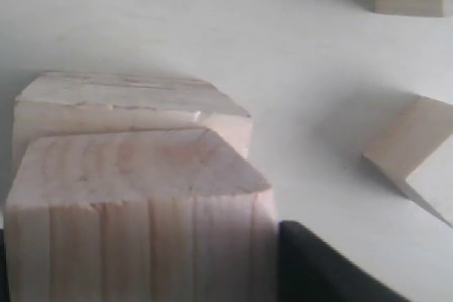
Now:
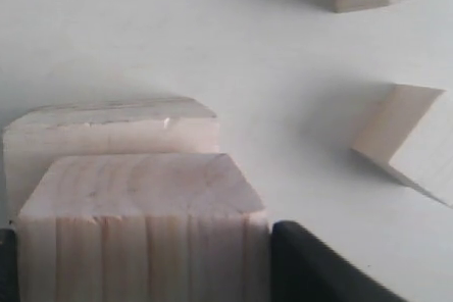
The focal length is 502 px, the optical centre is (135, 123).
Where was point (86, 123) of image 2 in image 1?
[109, 106]
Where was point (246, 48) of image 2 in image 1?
[274, 37]
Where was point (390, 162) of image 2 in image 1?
[407, 179]
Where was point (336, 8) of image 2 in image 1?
[374, 8]
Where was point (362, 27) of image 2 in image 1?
[397, 31]
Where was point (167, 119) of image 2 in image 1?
[198, 113]
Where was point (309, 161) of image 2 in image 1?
[318, 163]
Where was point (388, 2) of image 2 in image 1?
[441, 14]
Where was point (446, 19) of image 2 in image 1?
out of view
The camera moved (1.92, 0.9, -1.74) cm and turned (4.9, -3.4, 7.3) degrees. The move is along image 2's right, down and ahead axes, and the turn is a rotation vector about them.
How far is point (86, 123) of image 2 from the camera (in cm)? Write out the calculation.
Same point in image 1: (109, 106)
Lens distortion: small
With the camera's turn undone = (109, 106) rotated by (-4.9, 3.4, -7.3) degrees = (140, 150)
Shift in x = 140 - 86 = 54 px
Pixels from centre = 140 - 135 = 5 px
Depth = (focal length * move right - pixels from centre * move ahead) / shift = (502 * 1.92 - 5 * (-1.74)) / 54 = (963.84 - (-8.7)) / 54 = 972.54 / 54 = 18.0 cm
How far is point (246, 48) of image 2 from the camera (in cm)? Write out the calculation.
Same point in image 1: (274, 37)
Lens distortion: small
With the camera's turn undone = (274, 37) rotated by (-4.9, 3.4, -7.3) degrees = (295, 61)
Shift in x = 295 - 246 = 49 px
Pixels from centre = 295 - 135 = 160 px
Depth = (focal length * move right - pixels from centre * move ahead) / shift = (502 * 1.92 - 160 * (-1.74)) / 49 = (963.84 - (-278.4)) / 49 = 1242.24 / 49 = 25.4 cm
